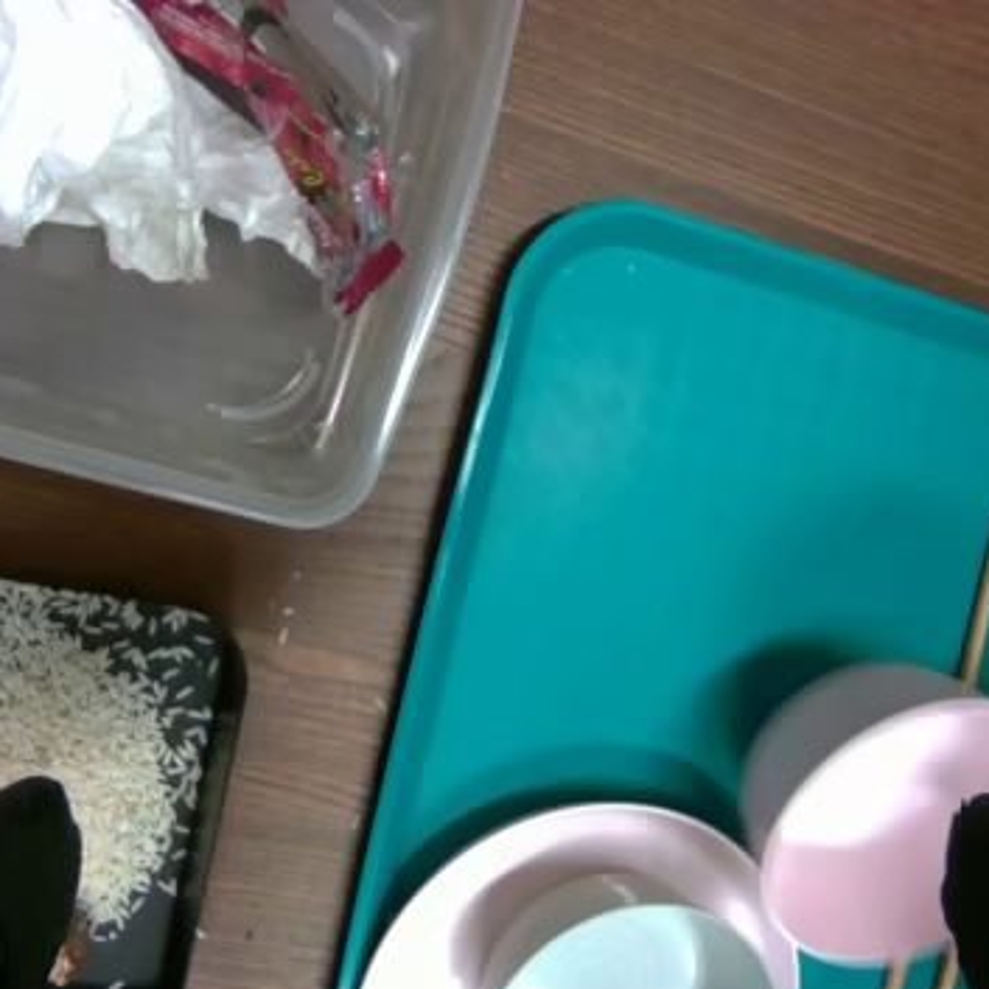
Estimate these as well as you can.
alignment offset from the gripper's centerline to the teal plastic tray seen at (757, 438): 10 cm to the right, then 7 cm down.
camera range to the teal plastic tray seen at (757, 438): 37 cm.
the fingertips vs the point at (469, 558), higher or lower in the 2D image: Lower.
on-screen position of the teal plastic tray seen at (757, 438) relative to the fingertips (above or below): Above.
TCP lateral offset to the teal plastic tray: 10 cm to the right.
